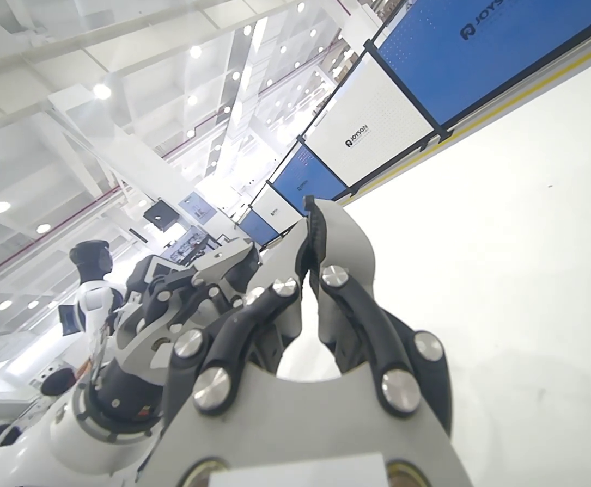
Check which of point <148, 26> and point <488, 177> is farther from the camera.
I'd go with point <148, 26>.
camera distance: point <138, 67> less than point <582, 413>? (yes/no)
No
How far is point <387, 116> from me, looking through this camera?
Estimated at 2.28 metres.
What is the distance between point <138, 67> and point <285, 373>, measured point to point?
They're about 7.22 metres apart.
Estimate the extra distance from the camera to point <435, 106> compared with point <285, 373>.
Point <435, 106> is 1.63 metres farther back.
